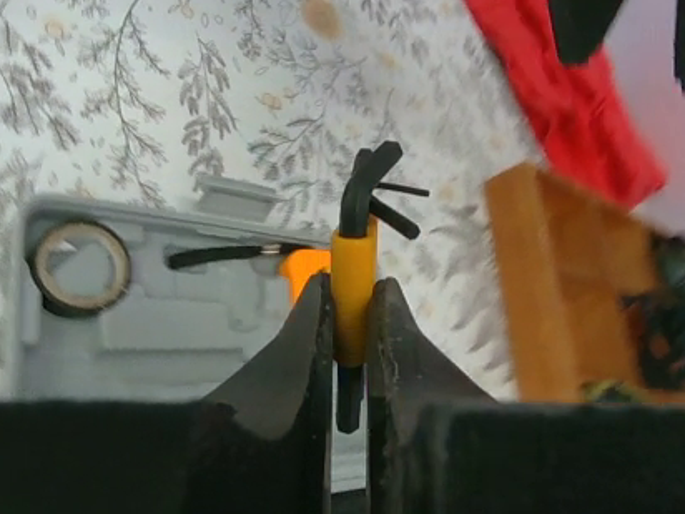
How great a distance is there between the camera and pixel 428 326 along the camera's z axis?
1.426ft

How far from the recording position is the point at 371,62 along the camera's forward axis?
499 millimetres

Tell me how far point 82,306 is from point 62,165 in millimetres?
77

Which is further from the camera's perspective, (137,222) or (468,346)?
(468,346)

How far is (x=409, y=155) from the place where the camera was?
48.9 cm

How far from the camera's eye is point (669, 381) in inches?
19.50

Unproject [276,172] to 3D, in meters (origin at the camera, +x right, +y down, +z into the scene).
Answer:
(-0.040, -0.052, 0.395)

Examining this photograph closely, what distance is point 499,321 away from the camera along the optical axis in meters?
0.487

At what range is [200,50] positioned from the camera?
1.278 feet

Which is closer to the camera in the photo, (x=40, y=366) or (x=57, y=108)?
(x=40, y=366)

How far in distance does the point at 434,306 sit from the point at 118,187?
22.3cm

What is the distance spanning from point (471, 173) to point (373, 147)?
4.33 inches

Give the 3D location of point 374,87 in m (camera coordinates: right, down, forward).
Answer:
(0.025, -0.130, 0.491)

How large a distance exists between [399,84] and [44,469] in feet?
1.657

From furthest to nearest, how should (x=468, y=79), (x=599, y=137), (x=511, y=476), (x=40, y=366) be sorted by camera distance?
(x=599, y=137), (x=468, y=79), (x=40, y=366), (x=511, y=476)

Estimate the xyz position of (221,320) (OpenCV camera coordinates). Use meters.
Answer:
(-0.057, 0.030, 0.315)

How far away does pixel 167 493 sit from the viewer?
0.032m

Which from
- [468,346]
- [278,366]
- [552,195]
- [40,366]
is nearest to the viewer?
[278,366]

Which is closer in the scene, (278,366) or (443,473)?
(443,473)

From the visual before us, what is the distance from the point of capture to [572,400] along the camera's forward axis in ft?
1.417

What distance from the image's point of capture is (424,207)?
18.77 inches

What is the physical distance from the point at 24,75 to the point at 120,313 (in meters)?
0.129

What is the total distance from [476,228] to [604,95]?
29.3cm
